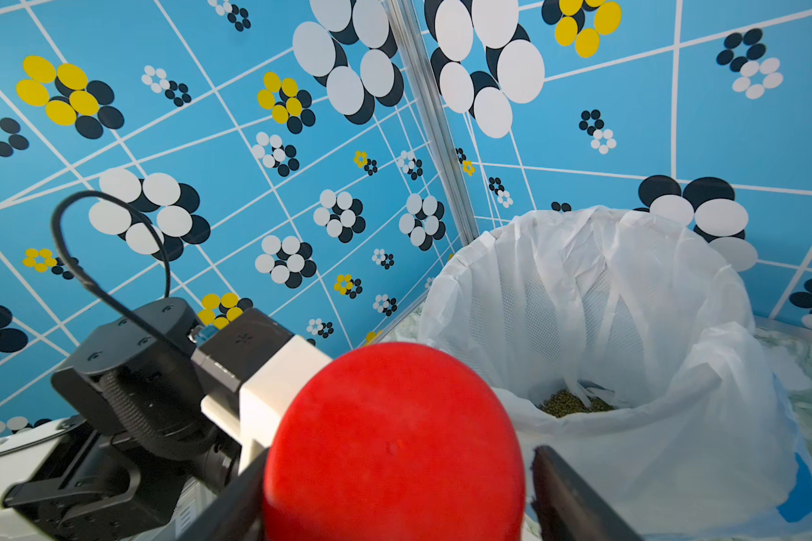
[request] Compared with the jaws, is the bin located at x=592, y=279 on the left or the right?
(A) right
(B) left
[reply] A
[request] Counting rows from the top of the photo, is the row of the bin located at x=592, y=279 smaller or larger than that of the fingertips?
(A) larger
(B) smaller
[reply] B
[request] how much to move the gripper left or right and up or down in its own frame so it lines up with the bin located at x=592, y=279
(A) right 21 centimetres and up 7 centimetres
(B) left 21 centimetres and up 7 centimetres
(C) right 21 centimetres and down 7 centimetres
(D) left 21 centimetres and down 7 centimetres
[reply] C
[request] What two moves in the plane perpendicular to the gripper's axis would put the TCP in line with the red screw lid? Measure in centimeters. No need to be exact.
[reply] Left 0 centimetres and up 2 centimetres.
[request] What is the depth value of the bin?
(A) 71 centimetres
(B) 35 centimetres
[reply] B
